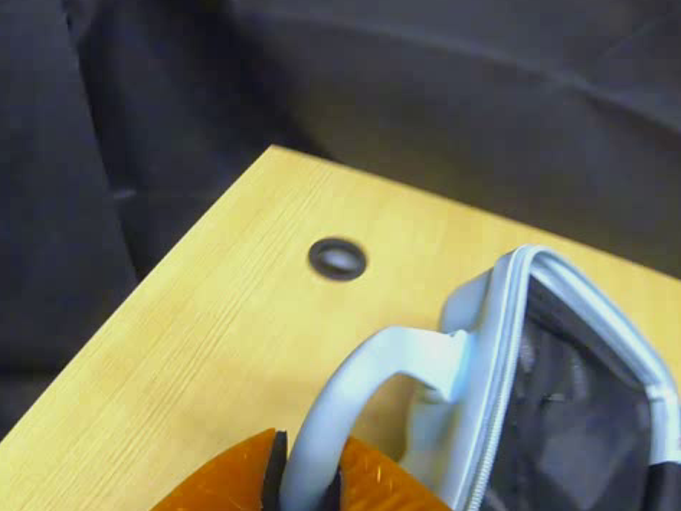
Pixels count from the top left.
Tell me which of point column 41, row 213 and point column 372, row 6 is more distant from the lens.
point column 41, row 213
What's the range from the camera to point column 373, row 254? In mm, please. Leave out the unit.
412
distance camera point column 367, row 111
In mm, please. Leave out the unit.
434
Which has the larger distance to the camera, point column 42, row 468 or point column 249, row 364?
point column 249, row 364
If I drew a straight line from point column 372, row 6 to point column 367, row 111, how long would it be? In mm, please. Leave out the unit.
123
How far would I have to move to get from point column 41, row 213 to point column 249, row 364 in a straight line? In mm, please. Leave out the unit.
400
Depth of point column 314, row 438 from the viewer? In mm, please. Leave out the unit.
121
